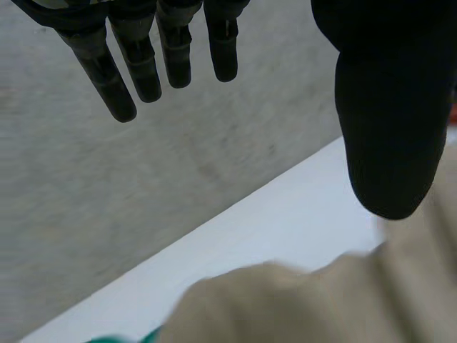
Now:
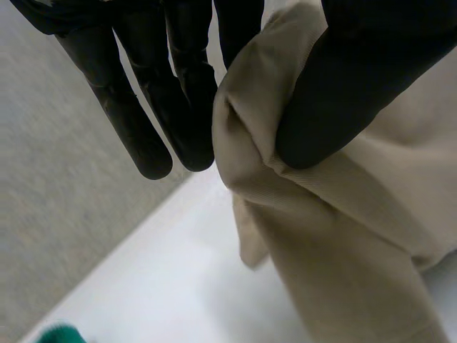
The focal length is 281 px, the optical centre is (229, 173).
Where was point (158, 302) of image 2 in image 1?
out of view
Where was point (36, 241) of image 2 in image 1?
[59, 241]
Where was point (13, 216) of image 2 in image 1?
[44, 211]
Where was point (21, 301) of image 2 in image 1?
[26, 301]
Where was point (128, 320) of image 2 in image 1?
out of view
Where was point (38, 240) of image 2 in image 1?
[61, 241]
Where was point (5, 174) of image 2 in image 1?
[49, 166]
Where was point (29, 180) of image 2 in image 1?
[70, 178]
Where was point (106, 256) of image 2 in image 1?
[122, 273]
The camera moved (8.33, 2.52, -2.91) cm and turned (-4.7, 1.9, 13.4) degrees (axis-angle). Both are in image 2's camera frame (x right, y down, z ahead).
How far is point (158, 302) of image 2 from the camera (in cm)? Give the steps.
In image 1: out of view, so can't triangulate
Depth by eye: about 35.6 cm
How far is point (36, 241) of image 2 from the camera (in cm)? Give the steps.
In image 1: (59, 241)
Lens distortion: small
With the camera's turn undone = (59, 241) rotated by (4.7, -1.9, -13.4) degrees = (68, 257)
Disparity in x = 68 - 36 = 32 px
Pixels from centre = 68 - 229 = -161 px
Depth = (focal length * move right - pixels from centre * move ahead) / disparity = (281 * 8.33 - (-161) * (-2.91)) / 32 = (2340.73 - 468.51) / 32 = 1872.22 / 32 = 58.5 cm
